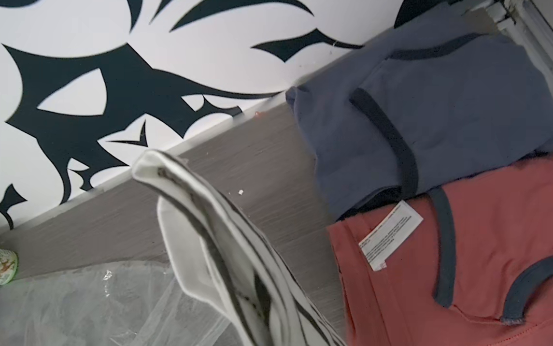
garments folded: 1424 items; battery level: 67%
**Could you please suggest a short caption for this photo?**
Folded garments beside a black-and-white patterned surface

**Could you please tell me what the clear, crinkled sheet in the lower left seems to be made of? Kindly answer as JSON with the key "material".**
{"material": "plastic"}

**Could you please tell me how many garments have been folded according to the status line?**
The status line says 1424 items have been folded.

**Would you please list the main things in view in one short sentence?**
A blue-grey garment, a red garment with a white tag, a folded white piece with dark markings, a clear plastic sheet and a black-and-white patterned surface are in view.

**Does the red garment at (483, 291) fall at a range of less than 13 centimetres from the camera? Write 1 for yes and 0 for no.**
0

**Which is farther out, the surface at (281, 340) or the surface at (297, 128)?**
surface at (297, 128)

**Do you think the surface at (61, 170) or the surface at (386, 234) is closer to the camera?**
surface at (386, 234)

